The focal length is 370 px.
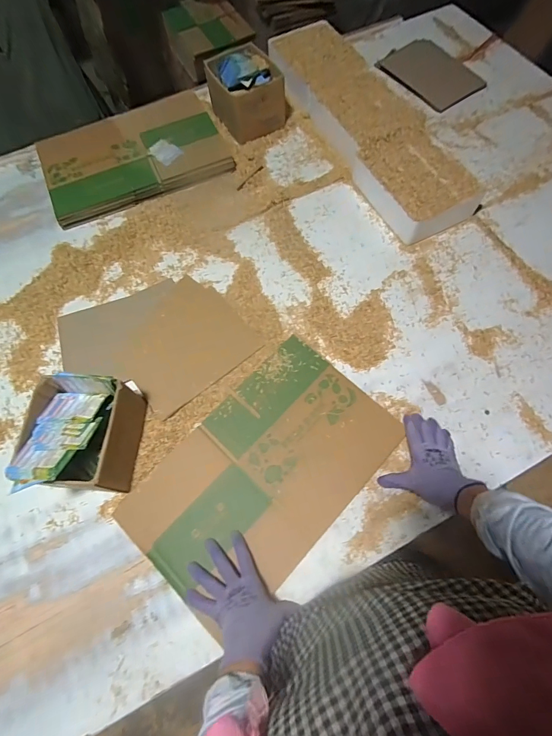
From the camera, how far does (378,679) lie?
23.7 cm

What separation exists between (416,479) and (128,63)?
2.266m

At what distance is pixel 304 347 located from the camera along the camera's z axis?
2.360 ft

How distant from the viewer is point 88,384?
593 millimetres

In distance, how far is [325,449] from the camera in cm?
64.6

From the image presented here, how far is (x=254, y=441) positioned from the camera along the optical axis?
0.650 metres

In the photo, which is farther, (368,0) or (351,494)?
(368,0)

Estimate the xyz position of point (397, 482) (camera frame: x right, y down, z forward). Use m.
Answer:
(0.197, 0.186, 0.600)

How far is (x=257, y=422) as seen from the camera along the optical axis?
66.2cm

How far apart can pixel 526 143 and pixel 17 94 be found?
1.275 meters

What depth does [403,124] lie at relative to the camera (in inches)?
33.91

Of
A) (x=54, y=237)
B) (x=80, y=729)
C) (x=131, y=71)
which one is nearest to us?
(x=80, y=729)

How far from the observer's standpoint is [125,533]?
0.615 metres

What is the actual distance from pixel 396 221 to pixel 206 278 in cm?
44.0

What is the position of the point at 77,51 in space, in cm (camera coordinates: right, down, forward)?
(-109.8, -174.8, 204.3)

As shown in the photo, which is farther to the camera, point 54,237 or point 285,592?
point 54,237

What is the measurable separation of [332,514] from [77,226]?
84.6cm

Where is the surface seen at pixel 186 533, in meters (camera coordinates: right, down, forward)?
(-0.148, 0.273, 0.610)

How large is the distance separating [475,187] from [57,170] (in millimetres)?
965

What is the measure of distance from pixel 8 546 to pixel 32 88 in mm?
1017

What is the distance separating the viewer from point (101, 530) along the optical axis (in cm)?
62.3

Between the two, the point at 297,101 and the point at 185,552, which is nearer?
the point at 185,552

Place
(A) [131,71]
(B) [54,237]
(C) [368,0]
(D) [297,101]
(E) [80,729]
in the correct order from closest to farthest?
(E) [80,729] < (B) [54,237] < (D) [297,101] < (A) [131,71] < (C) [368,0]
